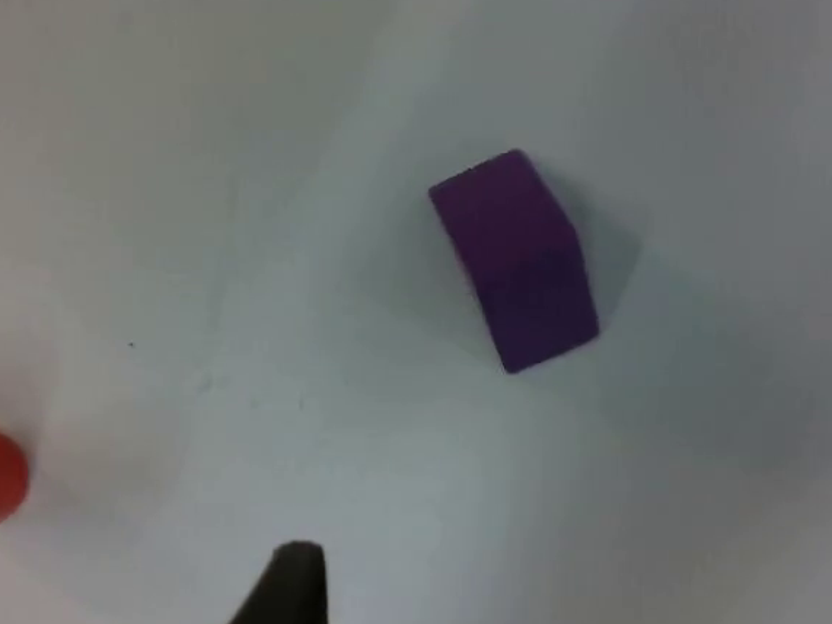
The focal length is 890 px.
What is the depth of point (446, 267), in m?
0.262
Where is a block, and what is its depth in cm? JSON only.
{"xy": [515, 261], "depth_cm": 22.4}
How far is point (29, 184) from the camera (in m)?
0.271
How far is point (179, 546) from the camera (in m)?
0.270
